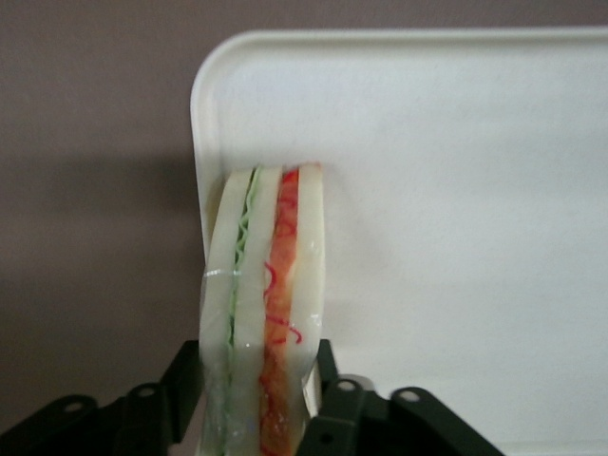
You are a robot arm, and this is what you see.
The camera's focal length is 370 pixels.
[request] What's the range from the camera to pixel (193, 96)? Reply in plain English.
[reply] It's roughly 7.1 inches from the lens.
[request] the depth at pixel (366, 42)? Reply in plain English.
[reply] Its depth is about 7.1 inches.
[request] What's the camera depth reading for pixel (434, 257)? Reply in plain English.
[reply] 8.3 inches, roughly.
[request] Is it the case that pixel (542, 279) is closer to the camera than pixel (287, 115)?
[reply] no
